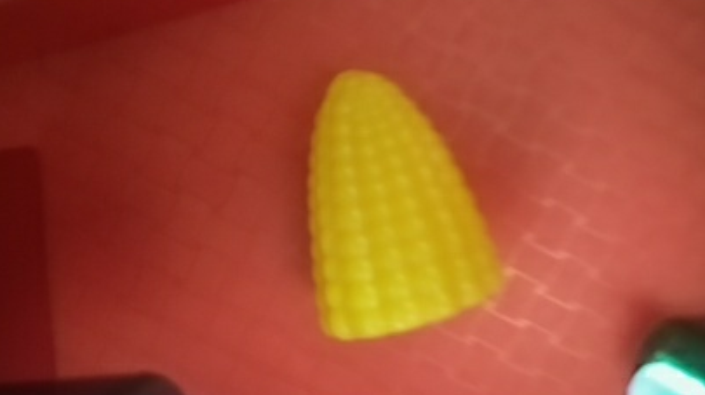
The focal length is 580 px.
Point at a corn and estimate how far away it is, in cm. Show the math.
Location: (394, 214)
Opposite edges: (342, 74), (422, 328)
Span in the image = sqrt((422 - 342)^2 + (328 - 74)^2) = 266 px
Physical span: about 4.3 cm
Distance = focal length * physical span / span in the image = 580 * 4.3 / 266 = 9.4 cm
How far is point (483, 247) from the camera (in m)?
0.090
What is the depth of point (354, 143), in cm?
9.0
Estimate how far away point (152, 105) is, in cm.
10.3
